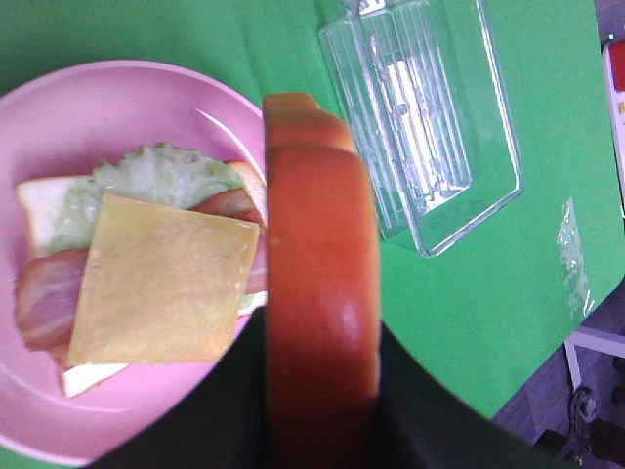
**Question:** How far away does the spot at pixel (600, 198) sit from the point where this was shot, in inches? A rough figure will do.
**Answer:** It's 24 inches away.

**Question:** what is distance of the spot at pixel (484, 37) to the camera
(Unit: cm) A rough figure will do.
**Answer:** About 38 centimetres.

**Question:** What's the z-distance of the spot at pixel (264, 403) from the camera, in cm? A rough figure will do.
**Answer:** Approximately 8 centimetres.

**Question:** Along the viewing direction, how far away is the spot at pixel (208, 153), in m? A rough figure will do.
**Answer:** I'd estimate 0.29 metres.

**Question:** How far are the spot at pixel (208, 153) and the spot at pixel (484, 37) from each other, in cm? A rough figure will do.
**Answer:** Straight line: 24 centimetres.

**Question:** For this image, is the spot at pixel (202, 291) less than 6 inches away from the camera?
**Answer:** No

